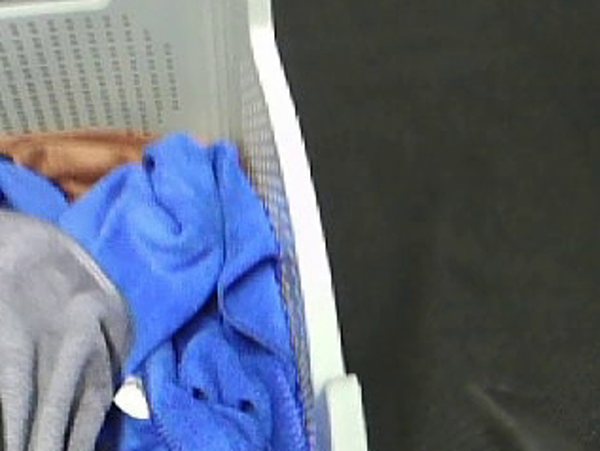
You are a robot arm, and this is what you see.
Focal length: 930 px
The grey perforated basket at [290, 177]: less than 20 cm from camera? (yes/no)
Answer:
no
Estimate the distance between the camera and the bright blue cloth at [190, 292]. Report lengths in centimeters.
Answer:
Looks like 44.0 cm.
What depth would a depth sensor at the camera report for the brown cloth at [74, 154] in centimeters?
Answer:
The depth is 54.0 cm.
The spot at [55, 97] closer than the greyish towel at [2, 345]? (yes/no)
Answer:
no
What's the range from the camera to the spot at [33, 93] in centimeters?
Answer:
53.7 cm.
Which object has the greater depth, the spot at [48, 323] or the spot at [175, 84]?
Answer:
Farther: the spot at [175, 84]
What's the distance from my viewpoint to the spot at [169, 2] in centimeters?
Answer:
Roughly 49.7 cm.
